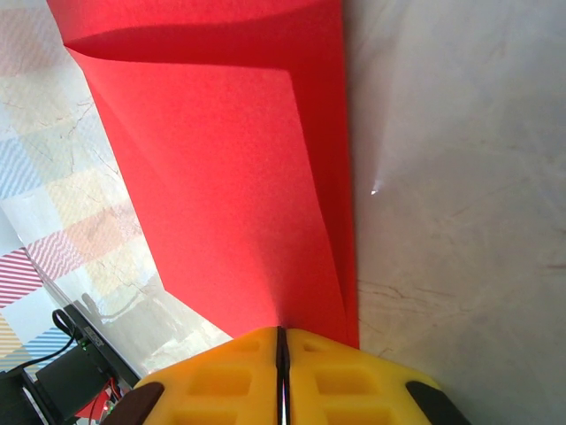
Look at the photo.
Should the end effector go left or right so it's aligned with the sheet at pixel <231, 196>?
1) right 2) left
2
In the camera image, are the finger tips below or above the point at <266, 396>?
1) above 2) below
1
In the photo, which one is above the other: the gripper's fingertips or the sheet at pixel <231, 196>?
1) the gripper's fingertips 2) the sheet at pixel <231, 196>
2
